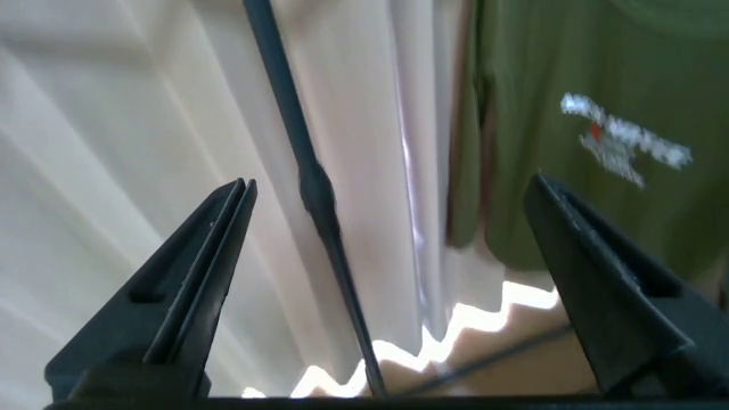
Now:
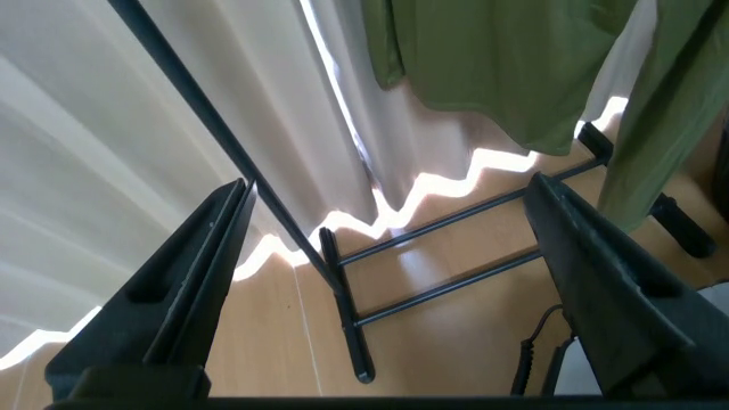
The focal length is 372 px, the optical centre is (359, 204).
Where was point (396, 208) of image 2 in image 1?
[439, 339]
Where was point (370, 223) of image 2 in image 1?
[415, 354]
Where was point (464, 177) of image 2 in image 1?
[498, 309]
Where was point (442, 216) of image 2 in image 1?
[483, 357]
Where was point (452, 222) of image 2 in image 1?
[491, 359]
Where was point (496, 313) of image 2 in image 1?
out of view
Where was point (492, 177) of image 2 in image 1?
[521, 314]
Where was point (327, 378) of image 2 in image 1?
out of view
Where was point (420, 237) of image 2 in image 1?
[463, 373]
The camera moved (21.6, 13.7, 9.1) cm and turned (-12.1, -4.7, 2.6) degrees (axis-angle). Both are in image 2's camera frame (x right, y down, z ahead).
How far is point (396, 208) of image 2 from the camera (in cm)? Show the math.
Same point in image 1: (439, 339)
Lens distortion: small
Without the rotation = (439, 339) rotated by (12.1, 4.7, -2.6) degrees = (471, 253)
Parallax in x = 471 − 396 = 75 px
Pixels from centre = 471 − 359 = 112 px
Depth = (focal length × move right − pixels from centre × move ahead) ÷ parallax = (372 × 21.6 − 112 × 9.1) ÷ 75 = (8035.2 − 1019.2) ÷ 75 = 7016 ÷ 75 = 93.5 cm
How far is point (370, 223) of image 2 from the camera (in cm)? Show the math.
Same point in image 1: (415, 354)
Lens distortion: small
Without the rotation = (415, 354) rotated by (12.1, 4.7, -2.6) degrees = (447, 267)
Parallax in x = 447 − 370 = 77 px
Pixels from centre = 447 − 359 = 88 px
Depth = (focal length × move right − pixels from centre × move ahead) ÷ parallax = (372 × 21.6 − 88 × 9.1) ÷ 77 = (8035.2 − 800.8) ÷ 77 = 7234.4 ÷ 77 = 94.0 cm
